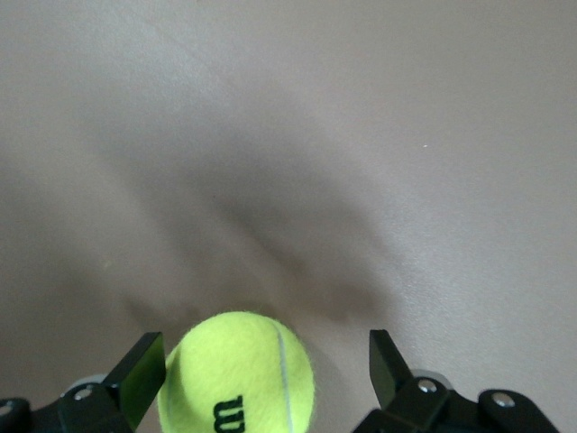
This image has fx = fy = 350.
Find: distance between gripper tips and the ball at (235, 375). roughly 1.4 in
